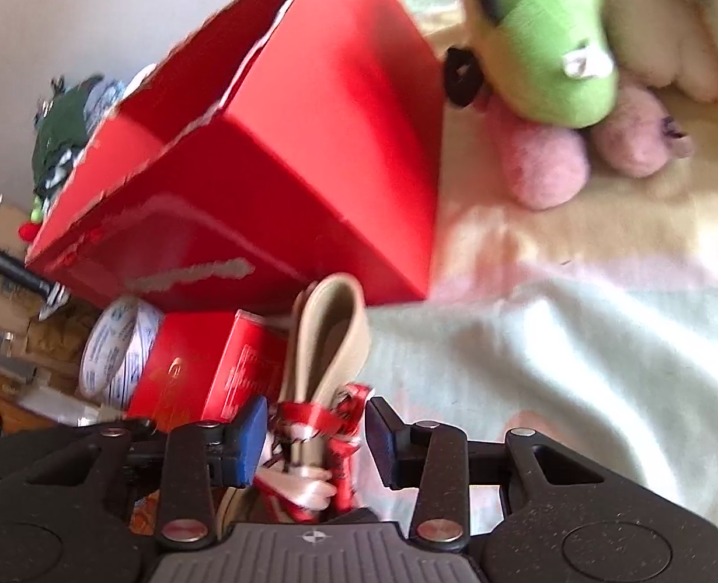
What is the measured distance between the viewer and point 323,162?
15.6 centimetres

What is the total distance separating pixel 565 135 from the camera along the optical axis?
0.161m

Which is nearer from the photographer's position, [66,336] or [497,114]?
[497,114]

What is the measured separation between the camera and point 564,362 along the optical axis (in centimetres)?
15.3

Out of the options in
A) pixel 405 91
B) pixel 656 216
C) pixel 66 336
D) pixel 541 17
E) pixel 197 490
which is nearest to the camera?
pixel 197 490

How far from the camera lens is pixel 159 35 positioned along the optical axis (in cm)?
69.5

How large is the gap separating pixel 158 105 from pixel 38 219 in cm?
75.6

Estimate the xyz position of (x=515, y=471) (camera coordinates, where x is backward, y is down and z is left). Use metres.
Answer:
(-0.074, 0.034, -0.031)

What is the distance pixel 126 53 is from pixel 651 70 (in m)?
0.949

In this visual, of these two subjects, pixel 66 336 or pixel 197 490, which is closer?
pixel 197 490

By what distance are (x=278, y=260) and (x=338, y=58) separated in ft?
0.317

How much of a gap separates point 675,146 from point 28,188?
1788mm

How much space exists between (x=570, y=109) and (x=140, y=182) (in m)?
0.170

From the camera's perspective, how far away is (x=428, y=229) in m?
0.220

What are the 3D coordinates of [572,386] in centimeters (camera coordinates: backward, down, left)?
(-14.7, 3.5, -8.1)

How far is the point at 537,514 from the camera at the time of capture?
0.192 feet

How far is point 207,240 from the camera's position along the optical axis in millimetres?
188

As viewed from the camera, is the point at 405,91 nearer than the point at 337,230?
No

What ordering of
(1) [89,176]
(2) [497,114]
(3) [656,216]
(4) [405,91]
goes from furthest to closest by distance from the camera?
(1) [89,176]
(4) [405,91]
(2) [497,114]
(3) [656,216]

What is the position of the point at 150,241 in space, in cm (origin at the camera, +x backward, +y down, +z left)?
(-19.9, -2.6, 10.4)

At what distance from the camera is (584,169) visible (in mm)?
166

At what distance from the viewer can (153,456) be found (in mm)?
78

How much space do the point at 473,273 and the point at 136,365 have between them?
20.6 centimetres
